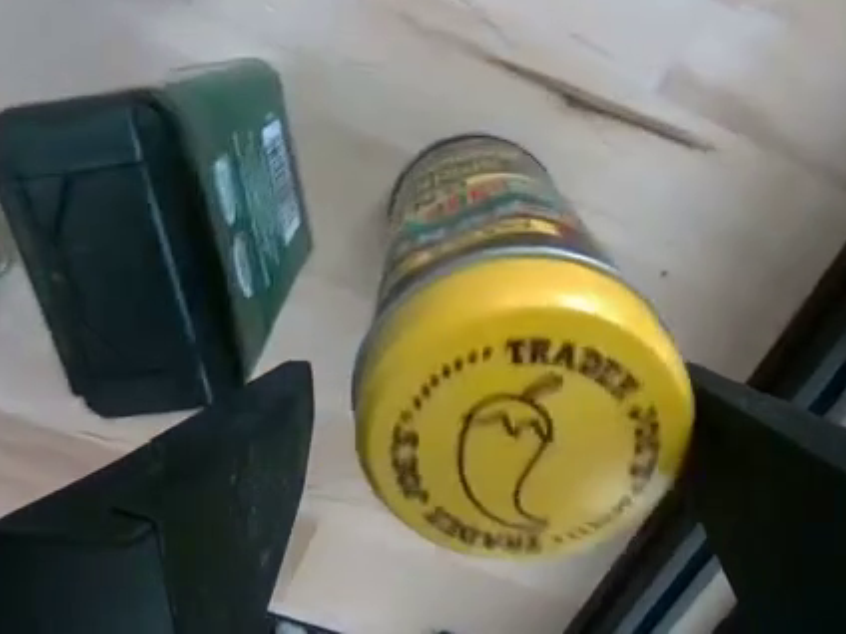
**What is the forward (approach-axis) distance from the jaw tips to the dark tin at (150, 236)? Answer in a sentence.**
In the gripper's forward direction, the gap from the tips to the dark tin at (150, 236) measures 6 mm.

**For the upright yellow-topped jar at (523, 405), what's the left/right correction for the gripper? Answer in a sentence.**
I need to move sideways to line up with the upright yellow-topped jar at (523, 405), and the move is 2 mm right.

**Is the dark tin at (150, 236) right of the gripper or left of it? Answer in a sentence.**
The dark tin at (150, 236) lies to the gripper's left.

